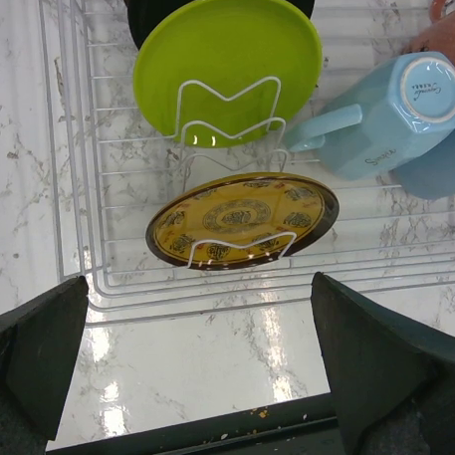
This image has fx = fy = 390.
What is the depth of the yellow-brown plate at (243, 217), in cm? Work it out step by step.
Physical size ≈ 14.8 cm
Edge pixels: (144, 238), (338, 203)
Apparent size = √((338 - 144)² + (238 - 203)²) = 197 px
Distance = focal length × physical size / apparent size = 390 × 14.8 / 197 = 29.3 cm
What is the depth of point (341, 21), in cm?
40.1
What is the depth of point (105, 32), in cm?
37.6
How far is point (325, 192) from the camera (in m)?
0.273
